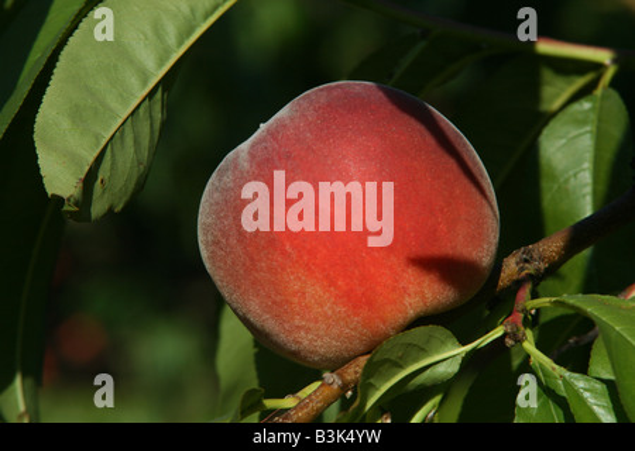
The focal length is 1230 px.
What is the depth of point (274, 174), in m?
0.297
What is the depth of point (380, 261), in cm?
29.2
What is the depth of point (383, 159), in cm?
29.6
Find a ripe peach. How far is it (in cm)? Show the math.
Position in the image: (347, 223)
Edges: (215, 279), (480, 161)
Span in the image = √((480 - 215)² + (279 - 161)²) = 290 px
True span ≈ 7.0 cm
Depth = focal length × true span / span in the image = 1230 × 7.0 / 290 = 29.7 cm
